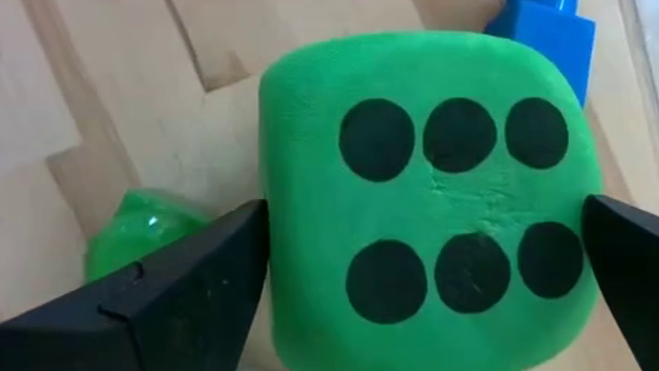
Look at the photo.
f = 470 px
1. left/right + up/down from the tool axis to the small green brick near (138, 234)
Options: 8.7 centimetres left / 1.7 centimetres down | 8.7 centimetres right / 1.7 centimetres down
8.7 centimetres left / 1.7 centimetres down
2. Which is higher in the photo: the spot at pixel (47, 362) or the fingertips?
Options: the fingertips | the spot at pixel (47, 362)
the fingertips
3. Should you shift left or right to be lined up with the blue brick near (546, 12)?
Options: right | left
right
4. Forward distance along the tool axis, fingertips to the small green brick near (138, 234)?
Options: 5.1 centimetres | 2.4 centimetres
2.4 centimetres
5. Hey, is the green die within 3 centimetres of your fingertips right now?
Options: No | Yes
Yes
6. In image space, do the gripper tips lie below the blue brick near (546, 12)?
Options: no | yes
yes
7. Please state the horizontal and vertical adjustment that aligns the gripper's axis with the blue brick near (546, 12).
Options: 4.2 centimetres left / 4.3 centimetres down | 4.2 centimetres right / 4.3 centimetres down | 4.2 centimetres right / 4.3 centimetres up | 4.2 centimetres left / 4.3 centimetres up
4.2 centimetres right / 4.3 centimetres up
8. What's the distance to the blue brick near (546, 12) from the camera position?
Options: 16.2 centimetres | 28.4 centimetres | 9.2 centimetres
16.2 centimetres
